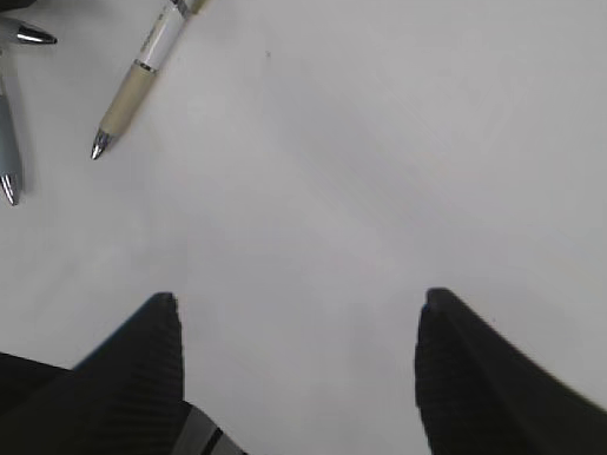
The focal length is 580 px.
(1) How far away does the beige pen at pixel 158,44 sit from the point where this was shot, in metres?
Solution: 0.281
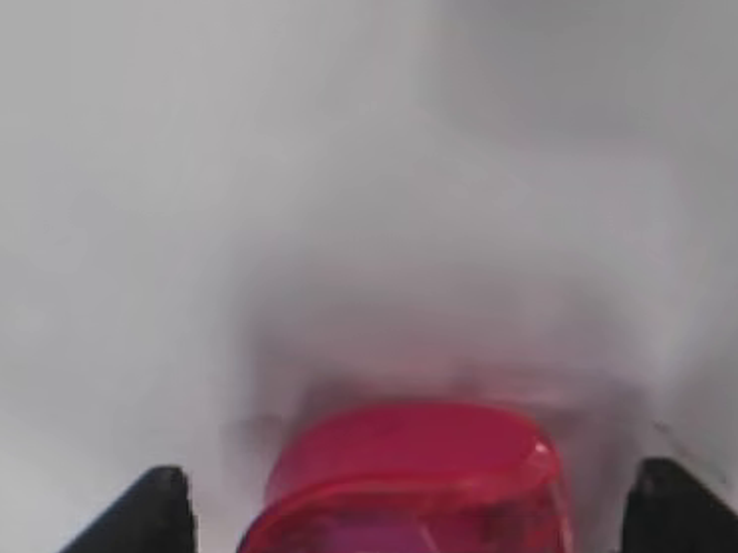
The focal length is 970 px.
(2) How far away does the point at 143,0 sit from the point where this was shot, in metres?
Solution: 0.107
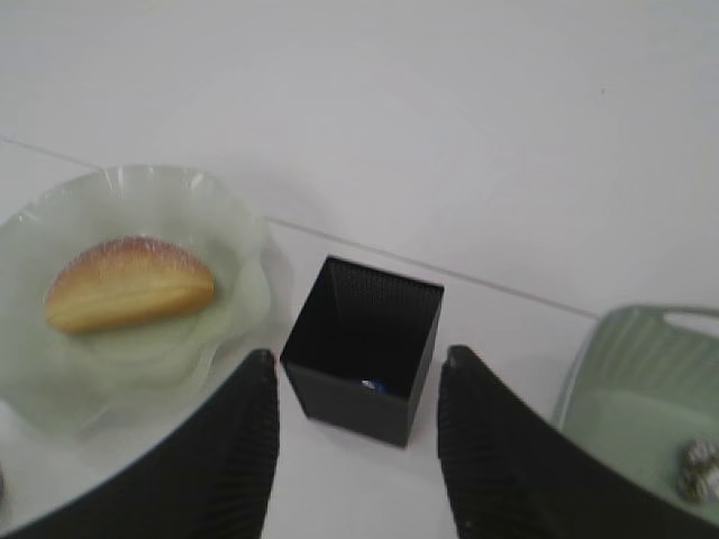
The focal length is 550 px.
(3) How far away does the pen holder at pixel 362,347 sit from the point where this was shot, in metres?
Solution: 0.394
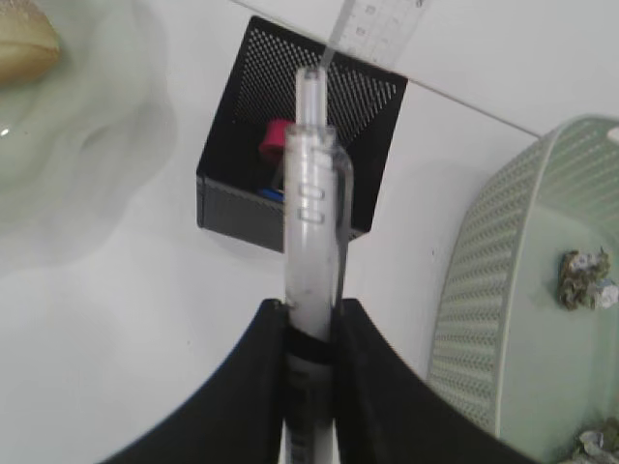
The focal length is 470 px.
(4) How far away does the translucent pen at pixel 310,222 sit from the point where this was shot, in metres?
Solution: 0.100
